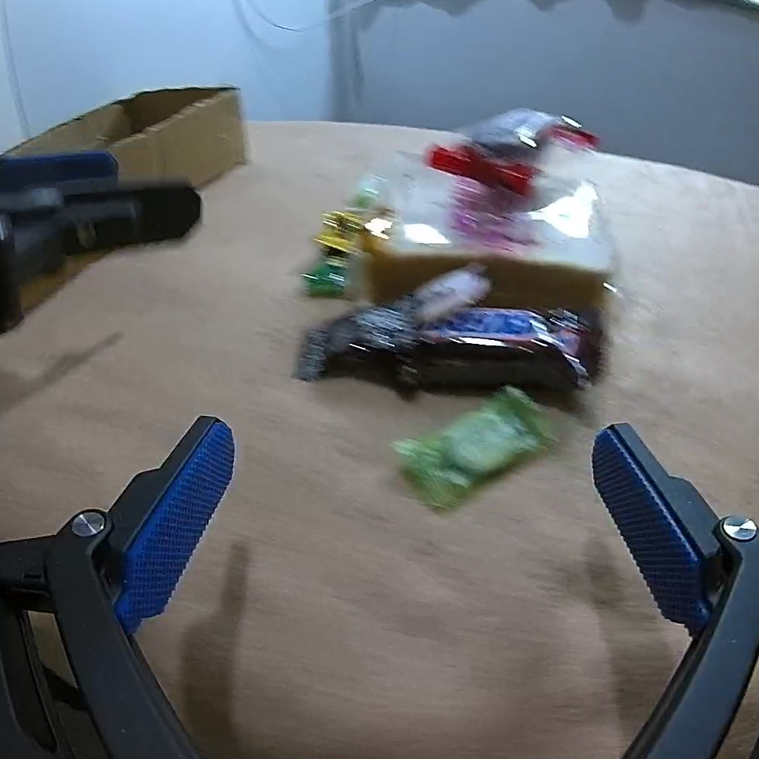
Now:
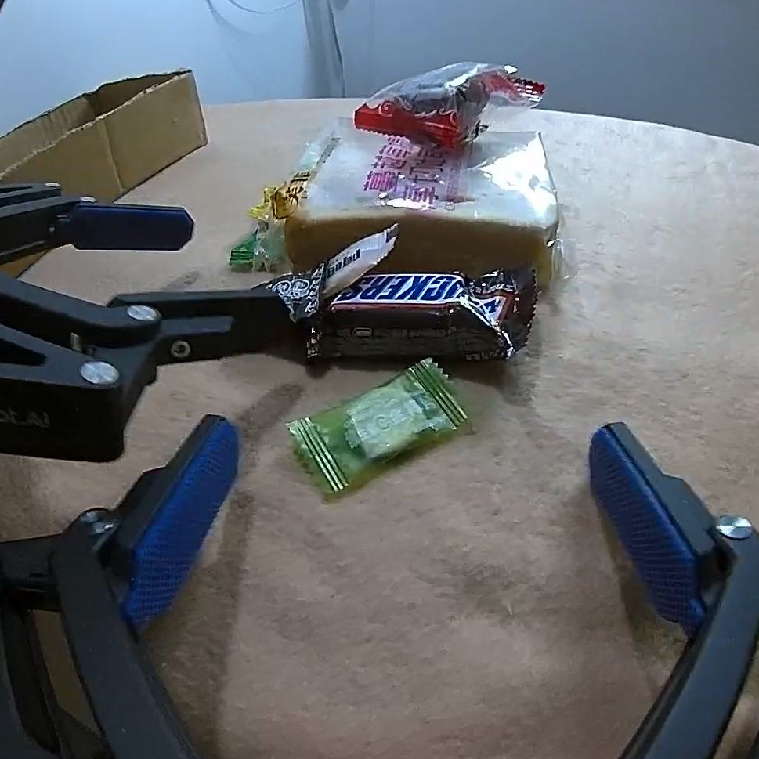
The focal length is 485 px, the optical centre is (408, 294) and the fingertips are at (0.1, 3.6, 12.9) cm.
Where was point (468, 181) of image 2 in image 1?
[534, 225]
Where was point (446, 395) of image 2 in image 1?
[534, 420]
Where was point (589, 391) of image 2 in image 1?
[645, 416]
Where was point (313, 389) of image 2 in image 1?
[407, 411]
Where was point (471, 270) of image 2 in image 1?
[544, 308]
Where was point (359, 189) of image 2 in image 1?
[438, 228]
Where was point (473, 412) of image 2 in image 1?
[556, 434]
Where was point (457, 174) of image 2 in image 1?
[523, 217]
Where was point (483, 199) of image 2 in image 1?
[550, 243]
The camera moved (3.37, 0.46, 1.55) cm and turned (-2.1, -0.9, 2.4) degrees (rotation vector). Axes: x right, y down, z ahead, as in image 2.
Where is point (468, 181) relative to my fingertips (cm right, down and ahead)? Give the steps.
Match in image 1: (534, 225)
Lens distortion: small
With the camera's turn undone = (534, 225) rotated by (2.1, 0.9, -2.4) degrees = (540, 201)
Shift in x = 540 − 468 = 72 px
Pixels from centre = 540 − 408 = 132 px
Depth = (focal length × move right − pixels from centre × move ahead) / shift = (485 × 3.37 − 132 × 1.55) / 72 = (1634.45 − 204.6) / 72 = 1429.85 / 72 = 19.9 cm
Right of the camera = (x − centre x) × depth / focal length = (468 − 408) × 19.9 / 485 = 2.5 cm
Down from the camera = (y − centre y) × depth / focal length = (181 − 294) × 19.9 / 485 = -4.6 cm
From the fingertips = (right, down, depth) − fingertips = (2.5, -4.6, 19.9) − (0.1, 3.6, 12.9) = (2.4, -8.2, 7.0) cm
Is that point where the fingertips would close? no
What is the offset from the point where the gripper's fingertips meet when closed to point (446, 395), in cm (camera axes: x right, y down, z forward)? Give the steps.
Match in image 1: (534, 420)
Lens distortion: small
With the camera's turn undone = (534, 420) rotated by (2.1, 0.9, -2.4) degrees = (546, 396)
Shift in x = 546 − 446 = 100 px
Pixels from centre = 546 − 408 = 138 px
Depth = (focal length × move right − pixels from centre × move ahead) / shift = (485 × 3.37 − 138 × 1.55) / 100 = (1634.45 − 213.9) / 100 = 1420.55 / 100 = 14.2 cm
Right of the camera = (x − centre x) × depth / focal length = (446 − 408) × 14.2 / 485 = 1.1 cm
Down from the camera = (y − centre y) × depth / focal length = (395 − 294) × 14.2 / 485 = 3.0 cm
From the fingertips = (right, down, depth) − fingertips = (1.1, 3.0, 14.2) − (0.1, 3.6, 12.9) = (1.0, -0.6, 1.3) cm
Is that point where the fingertips would close? maybe
